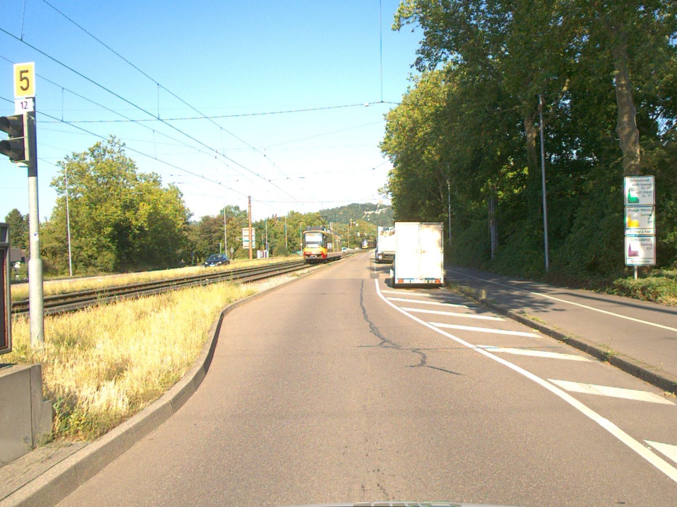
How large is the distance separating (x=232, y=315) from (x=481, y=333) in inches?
252

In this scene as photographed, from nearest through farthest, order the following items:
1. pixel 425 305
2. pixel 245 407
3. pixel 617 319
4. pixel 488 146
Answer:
pixel 245 407
pixel 617 319
pixel 425 305
pixel 488 146

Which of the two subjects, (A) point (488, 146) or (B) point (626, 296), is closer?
(B) point (626, 296)

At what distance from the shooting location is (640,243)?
1789 cm

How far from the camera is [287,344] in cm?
1129

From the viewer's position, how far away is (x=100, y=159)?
7424cm

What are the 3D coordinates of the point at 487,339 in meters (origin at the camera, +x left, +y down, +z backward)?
(-2.57, 1.41, -11.67)

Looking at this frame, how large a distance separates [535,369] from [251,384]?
361cm

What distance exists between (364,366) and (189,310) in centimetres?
643

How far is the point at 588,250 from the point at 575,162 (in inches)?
620

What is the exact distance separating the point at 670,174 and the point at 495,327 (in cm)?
1034

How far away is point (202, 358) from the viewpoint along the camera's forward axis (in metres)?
8.97

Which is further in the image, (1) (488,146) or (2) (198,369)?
(1) (488,146)

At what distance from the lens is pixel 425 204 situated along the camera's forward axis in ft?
216

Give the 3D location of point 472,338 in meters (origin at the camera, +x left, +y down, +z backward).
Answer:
(-2.32, 1.41, -11.73)

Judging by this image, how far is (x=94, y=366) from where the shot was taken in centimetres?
735

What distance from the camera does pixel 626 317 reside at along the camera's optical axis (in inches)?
516

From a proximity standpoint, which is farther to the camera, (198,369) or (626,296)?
(626,296)

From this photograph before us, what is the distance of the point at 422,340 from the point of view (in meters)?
11.5

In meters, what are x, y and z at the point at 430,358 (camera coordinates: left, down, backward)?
(-1.29, 1.41, -9.56)

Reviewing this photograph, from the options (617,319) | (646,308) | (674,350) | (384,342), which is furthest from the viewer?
(646,308)

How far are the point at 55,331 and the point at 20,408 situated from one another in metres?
5.78

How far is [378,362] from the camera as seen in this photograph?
924 cm
